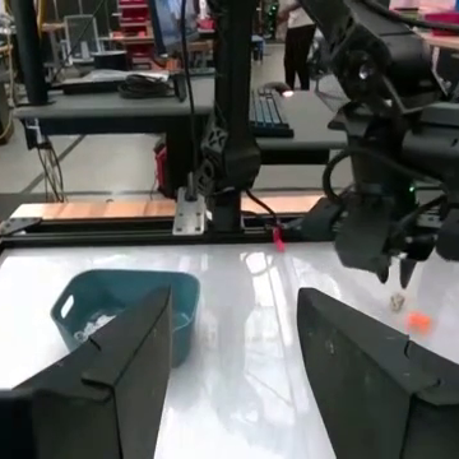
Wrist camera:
The gripper's remaining advance to be level with the blue-grey bin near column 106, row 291 is 350 millimetres.
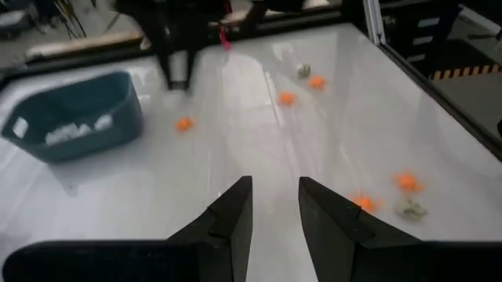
The gripper's remaining advance to be level with the blue-grey bin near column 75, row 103 is 281 millimetres.
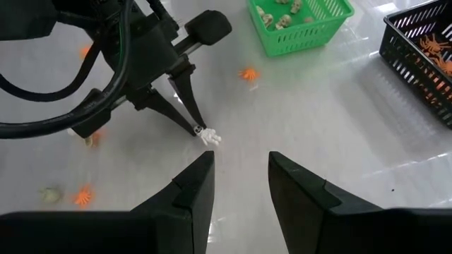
The gripper's remaining advance to be level with the green bin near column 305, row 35 is 217 millimetres.
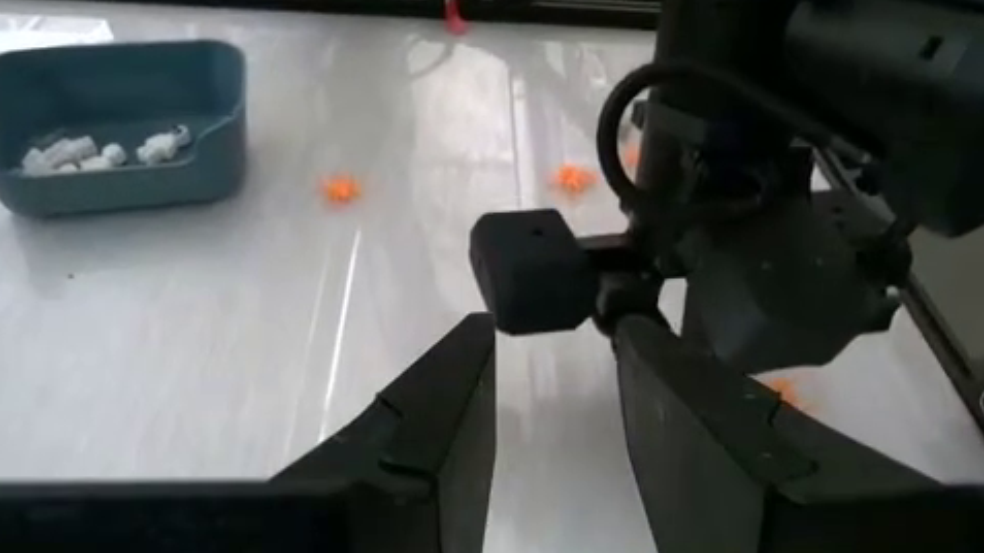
The gripper's remaining advance to be level with the blue-grey bin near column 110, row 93 is 345 millimetres.
